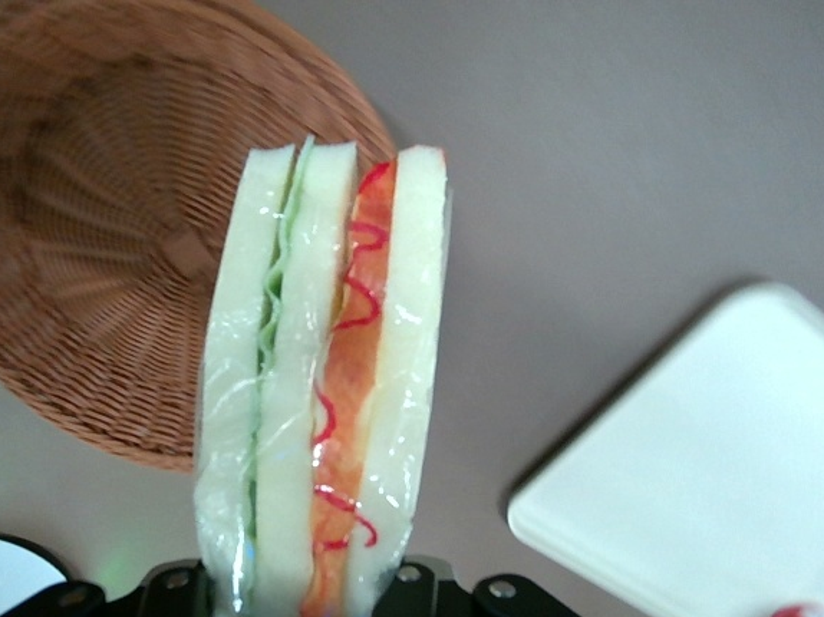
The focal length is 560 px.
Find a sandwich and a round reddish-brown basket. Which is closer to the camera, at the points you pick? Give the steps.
Sandwich: at (316, 376), depth ≈ 11.4 cm
Round reddish-brown basket: at (86, 128), depth ≈ 31.9 cm
Depths: 11.4 < 31.9
Answer: sandwich
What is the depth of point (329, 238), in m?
0.121
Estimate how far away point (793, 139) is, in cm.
31.7
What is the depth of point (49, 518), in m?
0.489
